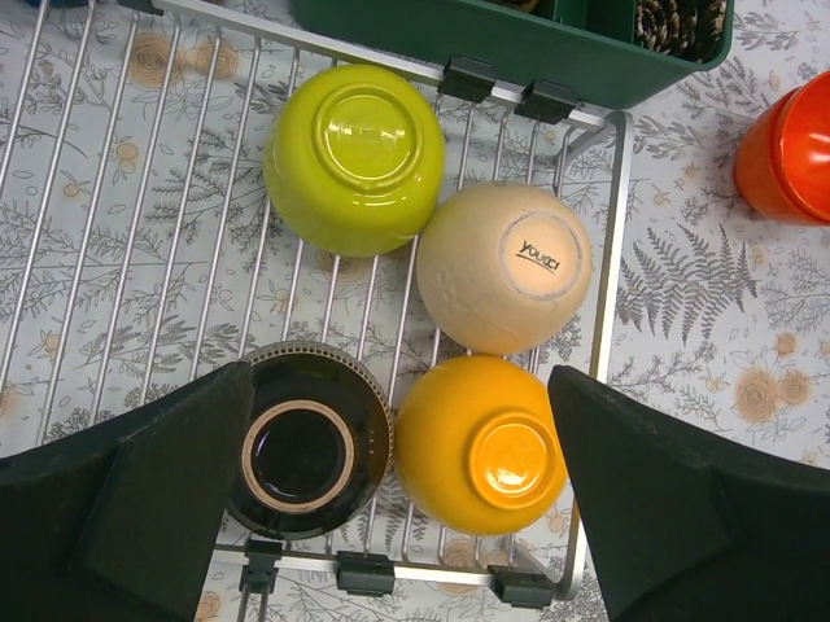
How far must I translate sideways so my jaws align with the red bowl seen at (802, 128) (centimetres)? Right: 31.1 centimeters
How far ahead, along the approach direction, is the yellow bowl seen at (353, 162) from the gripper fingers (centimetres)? Roughly 15.1 centimeters
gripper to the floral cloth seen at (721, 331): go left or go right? Right
